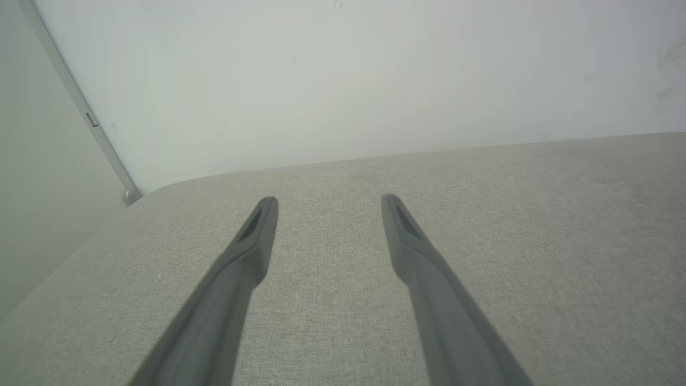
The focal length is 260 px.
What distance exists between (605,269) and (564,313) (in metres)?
0.067

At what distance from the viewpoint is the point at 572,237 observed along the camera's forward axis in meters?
0.247

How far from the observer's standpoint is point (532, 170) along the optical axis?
1.180 feet

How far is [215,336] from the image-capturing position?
6.0 cm

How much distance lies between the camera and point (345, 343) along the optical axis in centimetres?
19.4

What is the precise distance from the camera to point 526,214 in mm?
282

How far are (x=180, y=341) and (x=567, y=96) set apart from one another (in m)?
0.812

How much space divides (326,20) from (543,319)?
0.599 m

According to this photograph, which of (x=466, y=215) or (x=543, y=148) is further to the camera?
(x=543, y=148)

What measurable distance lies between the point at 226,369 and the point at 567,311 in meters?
0.241

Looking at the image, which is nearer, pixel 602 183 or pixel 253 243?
pixel 253 243

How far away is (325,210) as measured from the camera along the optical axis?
1.101 feet

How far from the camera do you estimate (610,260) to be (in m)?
0.220

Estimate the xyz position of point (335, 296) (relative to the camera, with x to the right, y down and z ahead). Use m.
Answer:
(-0.007, 0.098, 0.227)

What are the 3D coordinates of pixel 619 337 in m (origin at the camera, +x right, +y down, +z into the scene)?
(0.194, 0.109, 0.171)

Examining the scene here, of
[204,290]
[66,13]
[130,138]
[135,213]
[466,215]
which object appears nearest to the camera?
[204,290]

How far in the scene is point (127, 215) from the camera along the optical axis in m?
0.417

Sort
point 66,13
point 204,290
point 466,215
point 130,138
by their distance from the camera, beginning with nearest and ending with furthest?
point 204,290
point 466,215
point 66,13
point 130,138

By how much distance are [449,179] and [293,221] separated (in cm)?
21.8

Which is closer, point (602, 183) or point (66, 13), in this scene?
point (602, 183)

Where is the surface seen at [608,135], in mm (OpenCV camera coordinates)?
(670, -120, 635)

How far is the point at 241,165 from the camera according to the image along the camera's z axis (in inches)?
28.87

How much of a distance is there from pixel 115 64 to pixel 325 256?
2.386 feet
